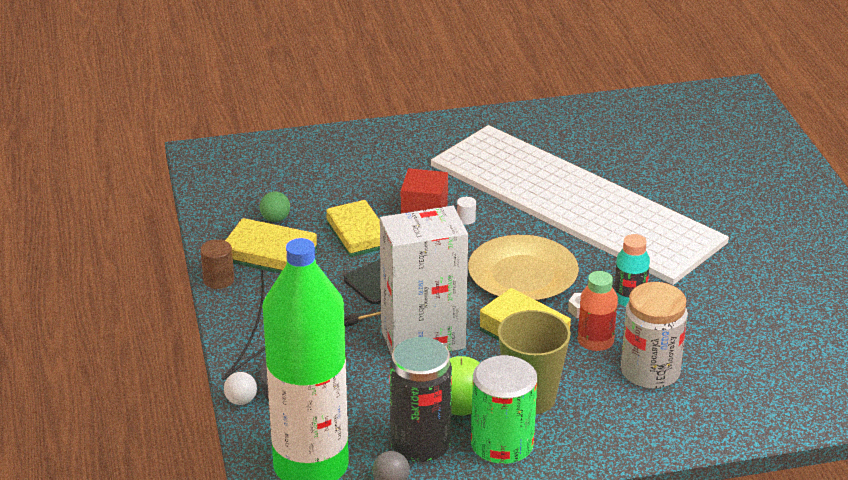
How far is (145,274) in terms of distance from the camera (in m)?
3.644

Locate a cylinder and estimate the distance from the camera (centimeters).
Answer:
(466, 210), 234.4 centimeters

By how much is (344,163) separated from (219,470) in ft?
2.944

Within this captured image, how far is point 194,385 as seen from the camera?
3.345m

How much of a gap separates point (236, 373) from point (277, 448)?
15.3 centimetres

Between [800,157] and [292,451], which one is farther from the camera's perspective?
[800,157]

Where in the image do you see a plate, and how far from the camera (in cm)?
[523, 266], 227.1 cm

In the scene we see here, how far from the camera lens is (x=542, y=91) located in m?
4.281

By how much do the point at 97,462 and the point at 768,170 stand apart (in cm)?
141.7

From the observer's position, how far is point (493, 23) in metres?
4.576

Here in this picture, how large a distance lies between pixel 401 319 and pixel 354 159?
475mm

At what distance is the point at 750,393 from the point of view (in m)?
2.065

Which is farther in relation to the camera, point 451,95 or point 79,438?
point 451,95

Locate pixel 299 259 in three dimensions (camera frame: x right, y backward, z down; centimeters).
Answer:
(-13.2, -177.4, 2.1)

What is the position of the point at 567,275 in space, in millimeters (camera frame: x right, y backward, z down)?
(191, -2241, 47)

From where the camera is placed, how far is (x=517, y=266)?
227.1 centimetres

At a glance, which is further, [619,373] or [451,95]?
[451,95]

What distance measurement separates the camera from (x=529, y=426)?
194.1 cm

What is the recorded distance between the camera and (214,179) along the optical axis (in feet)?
8.036
